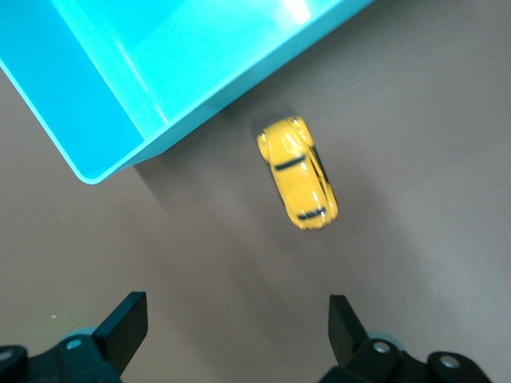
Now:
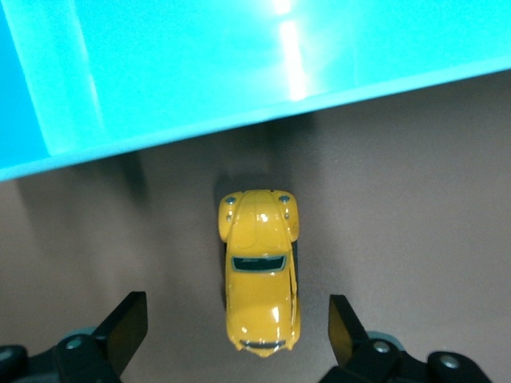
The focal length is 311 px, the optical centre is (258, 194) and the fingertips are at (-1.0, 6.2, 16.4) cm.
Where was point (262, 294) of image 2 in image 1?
[298, 181]
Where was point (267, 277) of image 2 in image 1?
[297, 169]
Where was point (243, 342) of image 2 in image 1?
[300, 217]
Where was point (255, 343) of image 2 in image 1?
[306, 213]
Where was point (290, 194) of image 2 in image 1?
[297, 116]
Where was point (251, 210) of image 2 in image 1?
[276, 133]
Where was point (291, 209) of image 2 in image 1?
[300, 124]
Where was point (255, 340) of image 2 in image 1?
[305, 210]
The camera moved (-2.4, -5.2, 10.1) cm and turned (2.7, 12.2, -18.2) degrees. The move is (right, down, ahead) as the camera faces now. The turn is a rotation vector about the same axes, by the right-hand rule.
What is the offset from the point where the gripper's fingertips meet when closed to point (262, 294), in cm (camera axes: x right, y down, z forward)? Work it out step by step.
In image 1: (298, 181)
Lens distortion: small
Corrected for the turn = (298, 181) rotated by (-2.7, -12.2, 18.2) degrees = (232, 198)
Parallax in y = 198 − 294 = -96 px
Pixels from centre = 198 − 194 = 4 px
Depth = (focal length × move down − pixels from centre × move ahead) / parallax = (311 × (-5.2) − 4 × 10.1) / (-96) = (-1617.2 − 40.4) / (-96) = -1657.6 / (-96) = 17.3 cm
Right of the camera = (x − centre x) × depth / focal length = (262 − 258) × 17.3 / 311 = 0.2 cm
Down from the camera = (y − centre y) × depth / focal length = (294 − 194) × 17.3 / 311 = 5.6 cm
From the fingertips = (right, down, depth) − fingertips = (0.2, 5.6, 17.3) − (-1.0, 6.2, 16.4) = (1.2, -0.6, 0.9) cm
Between the fingers? maybe
